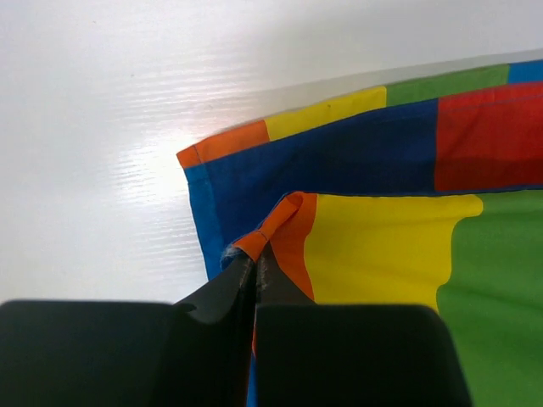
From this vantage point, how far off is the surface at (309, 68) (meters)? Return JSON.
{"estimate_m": 0.192}
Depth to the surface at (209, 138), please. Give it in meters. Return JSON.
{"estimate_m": 0.202}
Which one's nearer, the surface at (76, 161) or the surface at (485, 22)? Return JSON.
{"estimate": "surface at (485, 22)"}
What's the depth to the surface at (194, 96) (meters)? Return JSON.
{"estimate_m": 0.199}
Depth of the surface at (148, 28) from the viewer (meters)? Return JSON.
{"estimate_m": 0.190}
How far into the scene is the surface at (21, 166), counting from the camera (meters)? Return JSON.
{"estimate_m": 0.214}
